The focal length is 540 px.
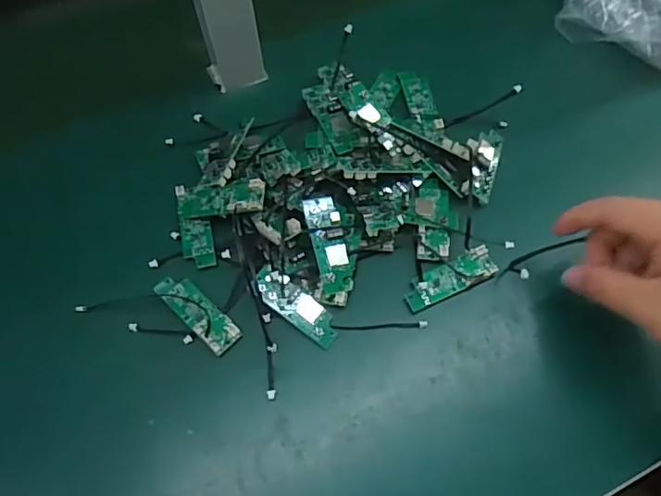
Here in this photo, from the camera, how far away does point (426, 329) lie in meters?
0.381

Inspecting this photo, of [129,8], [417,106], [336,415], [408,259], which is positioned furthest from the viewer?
[129,8]

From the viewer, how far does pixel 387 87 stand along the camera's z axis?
471 millimetres

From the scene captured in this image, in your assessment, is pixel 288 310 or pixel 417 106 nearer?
pixel 288 310

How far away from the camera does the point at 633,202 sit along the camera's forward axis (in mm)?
318

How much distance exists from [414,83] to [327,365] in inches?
10.05

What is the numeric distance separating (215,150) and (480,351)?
25.5cm

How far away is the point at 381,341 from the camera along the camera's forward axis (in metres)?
0.377

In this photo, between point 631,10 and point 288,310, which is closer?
point 288,310

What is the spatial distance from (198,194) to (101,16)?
0.254 metres

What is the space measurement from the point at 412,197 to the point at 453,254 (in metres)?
0.053

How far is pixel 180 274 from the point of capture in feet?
1.303

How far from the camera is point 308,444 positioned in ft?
1.156

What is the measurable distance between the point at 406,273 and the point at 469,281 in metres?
0.045

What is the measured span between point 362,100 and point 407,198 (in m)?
0.089

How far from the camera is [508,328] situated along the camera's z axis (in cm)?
38.3

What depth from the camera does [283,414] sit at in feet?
1.180

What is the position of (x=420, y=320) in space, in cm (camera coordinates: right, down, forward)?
(6.3, 5.1, 38.2)

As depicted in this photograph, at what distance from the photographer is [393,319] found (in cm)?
38.3

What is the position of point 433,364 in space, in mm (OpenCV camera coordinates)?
(71, 79, 372)

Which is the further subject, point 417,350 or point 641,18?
point 641,18

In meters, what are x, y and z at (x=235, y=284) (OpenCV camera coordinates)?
(-0.069, 0.027, 0.398)

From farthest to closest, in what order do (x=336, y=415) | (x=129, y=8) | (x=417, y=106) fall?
(x=129, y=8) → (x=417, y=106) → (x=336, y=415)
